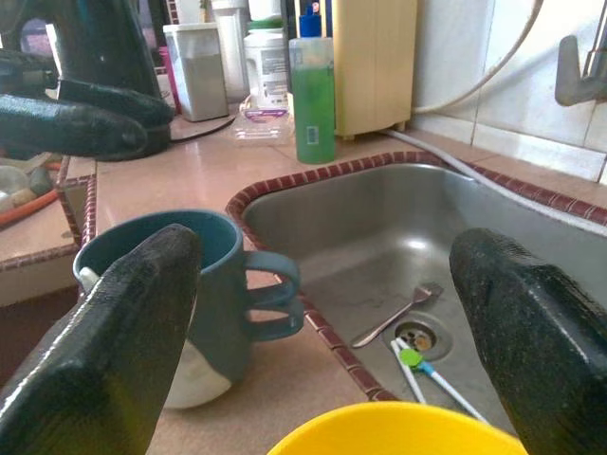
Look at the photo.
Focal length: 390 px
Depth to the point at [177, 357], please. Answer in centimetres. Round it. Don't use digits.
eight centimetres

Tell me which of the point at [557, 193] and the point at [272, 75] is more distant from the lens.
the point at [272, 75]

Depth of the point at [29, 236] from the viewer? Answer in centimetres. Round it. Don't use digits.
sixty-eight centimetres

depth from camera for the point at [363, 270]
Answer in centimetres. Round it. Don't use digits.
sixty centimetres

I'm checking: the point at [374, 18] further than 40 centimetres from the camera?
yes

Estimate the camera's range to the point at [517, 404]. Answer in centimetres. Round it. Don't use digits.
seven centimetres

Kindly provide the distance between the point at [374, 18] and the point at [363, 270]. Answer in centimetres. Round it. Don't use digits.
thirty-eight centimetres

